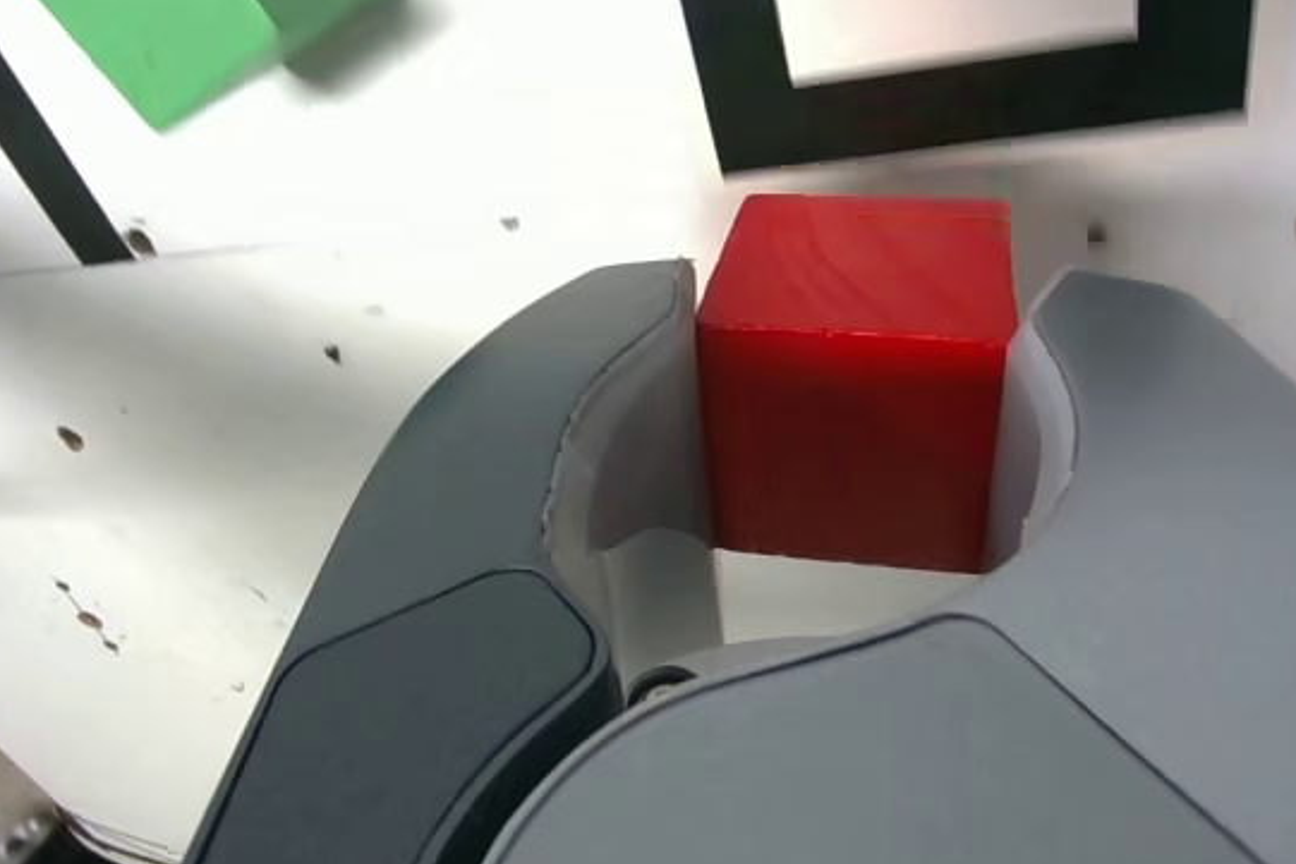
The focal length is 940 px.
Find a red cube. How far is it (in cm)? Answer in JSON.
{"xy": [854, 376], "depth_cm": 10.9}
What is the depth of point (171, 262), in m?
0.251
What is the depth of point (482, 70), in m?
0.196
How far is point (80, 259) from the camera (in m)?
0.259
